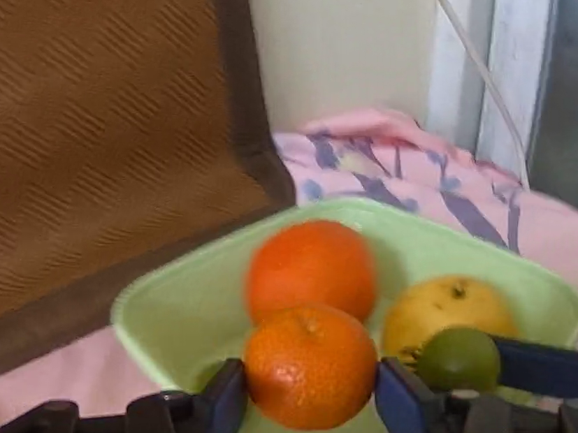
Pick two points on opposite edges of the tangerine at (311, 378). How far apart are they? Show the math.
Real size ≈ 3.6 cm
Opposite edges: (303, 306), (318, 429)
Apparent size = √((318 - 303)² + (429 - 306)²) = 124 px
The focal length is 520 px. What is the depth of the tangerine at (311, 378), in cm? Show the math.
Distance = focal length × real size / apparent size = 520 × 3.6 / 124 = 15.1 cm
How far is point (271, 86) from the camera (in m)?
0.432
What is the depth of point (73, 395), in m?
0.239
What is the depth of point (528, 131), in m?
0.513
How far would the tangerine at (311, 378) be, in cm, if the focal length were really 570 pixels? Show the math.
Distance = focal length × real size / apparent size = 570 × 3.6 / 124 = 16.5 cm
